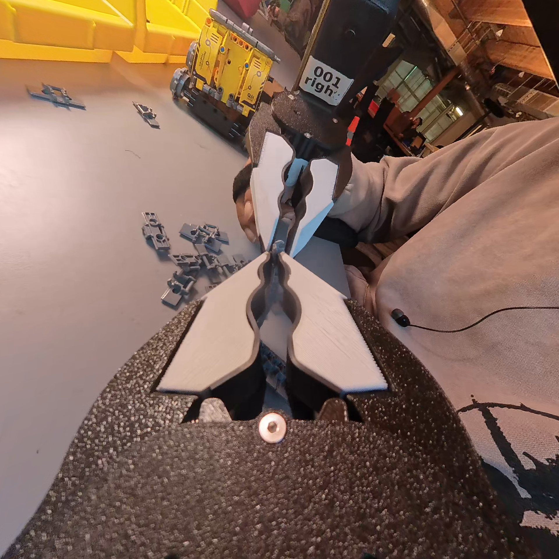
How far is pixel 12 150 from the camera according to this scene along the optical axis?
165 millimetres

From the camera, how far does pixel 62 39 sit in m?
0.211

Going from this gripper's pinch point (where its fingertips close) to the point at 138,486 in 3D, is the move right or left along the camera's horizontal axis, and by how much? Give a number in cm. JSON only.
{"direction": "left", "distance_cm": 2.6}

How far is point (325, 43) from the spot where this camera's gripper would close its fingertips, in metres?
0.158

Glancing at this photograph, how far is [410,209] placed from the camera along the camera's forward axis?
0.368m

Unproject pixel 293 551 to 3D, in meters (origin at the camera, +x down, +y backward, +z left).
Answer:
(0.043, -0.037, -0.002)

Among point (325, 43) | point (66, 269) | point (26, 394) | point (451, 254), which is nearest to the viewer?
point (26, 394)

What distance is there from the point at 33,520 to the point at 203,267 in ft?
0.518

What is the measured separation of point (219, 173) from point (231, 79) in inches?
5.54

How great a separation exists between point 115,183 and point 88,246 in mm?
74

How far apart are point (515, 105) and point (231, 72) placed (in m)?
6.584

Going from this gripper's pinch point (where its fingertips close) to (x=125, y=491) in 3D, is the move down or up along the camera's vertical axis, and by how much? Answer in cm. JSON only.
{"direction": "down", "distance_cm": 5.3}

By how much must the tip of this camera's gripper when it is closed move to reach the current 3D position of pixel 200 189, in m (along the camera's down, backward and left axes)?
(-0.086, -0.110, 0.089)

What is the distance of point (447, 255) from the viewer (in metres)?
0.264

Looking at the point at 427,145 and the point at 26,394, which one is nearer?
the point at 26,394

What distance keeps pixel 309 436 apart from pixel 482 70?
24.283ft

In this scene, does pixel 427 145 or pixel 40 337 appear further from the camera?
pixel 427 145

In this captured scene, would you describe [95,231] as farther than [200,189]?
No

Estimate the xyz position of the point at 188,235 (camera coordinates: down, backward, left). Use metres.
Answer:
(-0.040, -0.213, 0.082)

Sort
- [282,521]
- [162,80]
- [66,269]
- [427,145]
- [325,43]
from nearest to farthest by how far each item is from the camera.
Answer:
[282,521], [66,269], [325,43], [162,80], [427,145]

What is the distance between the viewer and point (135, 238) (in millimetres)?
184

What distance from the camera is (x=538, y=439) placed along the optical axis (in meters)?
0.156

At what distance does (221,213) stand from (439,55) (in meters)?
6.996

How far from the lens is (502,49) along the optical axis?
4250mm

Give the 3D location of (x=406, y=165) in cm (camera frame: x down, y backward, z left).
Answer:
(-18.3, -37.8, -20.5)

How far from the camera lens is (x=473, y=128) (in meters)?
4.791

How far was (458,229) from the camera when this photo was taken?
0.267 meters
